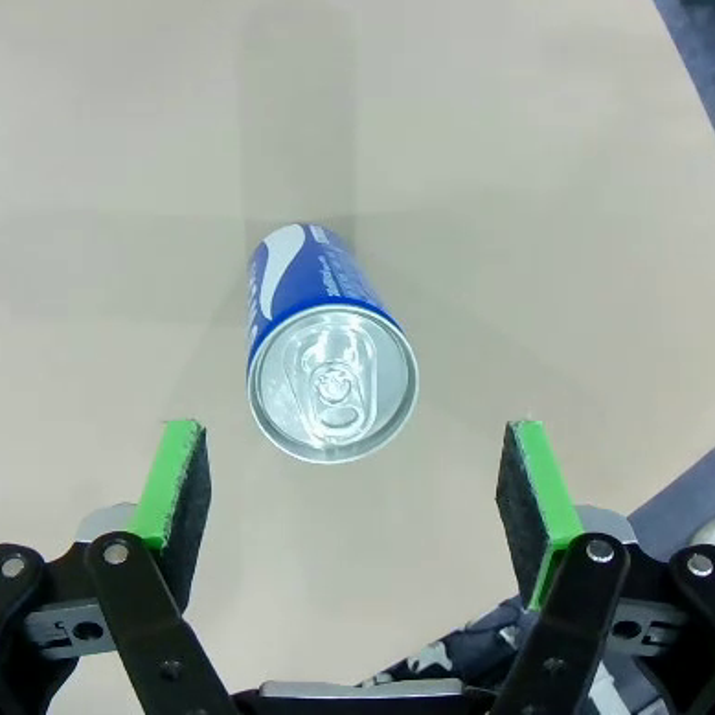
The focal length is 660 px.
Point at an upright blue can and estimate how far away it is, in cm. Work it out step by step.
Location: (328, 351)
Edges: (249, 344), (408, 344)
Apparent size = 408 - 249 = 159 px
Real size ~ 4.7 cm
Distance from the camera = focal length * real size / apparent size = 660 * 4.7 / 159 = 19.5 cm
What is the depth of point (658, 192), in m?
0.339
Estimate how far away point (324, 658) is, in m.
0.392
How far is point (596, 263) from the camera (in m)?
0.344
